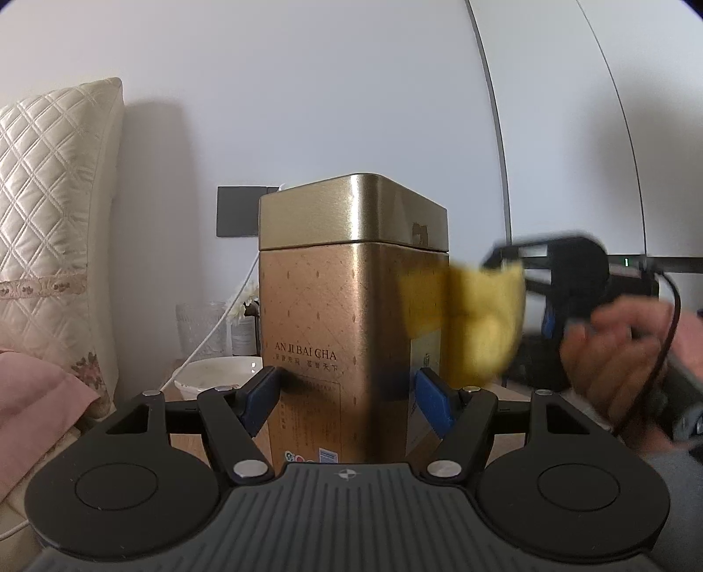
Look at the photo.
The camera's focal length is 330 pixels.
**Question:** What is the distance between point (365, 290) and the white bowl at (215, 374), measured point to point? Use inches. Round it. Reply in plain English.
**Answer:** Measured in 3D, the distance from point (365, 290) to the white bowl at (215, 374) is 14 in.

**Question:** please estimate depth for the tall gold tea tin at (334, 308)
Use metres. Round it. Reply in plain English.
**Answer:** The tall gold tea tin at (334, 308) has a depth from the camera of 0.12 m.

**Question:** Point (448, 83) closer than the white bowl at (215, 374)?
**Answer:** No

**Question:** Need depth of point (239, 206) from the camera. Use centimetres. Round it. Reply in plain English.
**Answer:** Point (239, 206) lies at roughly 53 cm from the camera.

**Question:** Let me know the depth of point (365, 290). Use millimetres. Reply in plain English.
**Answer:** In camera coordinates, point (365, 290) has a depth of 117 mm.

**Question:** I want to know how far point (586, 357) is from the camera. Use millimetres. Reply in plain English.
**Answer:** Point (586, 357) sits 168 mm from the camera.

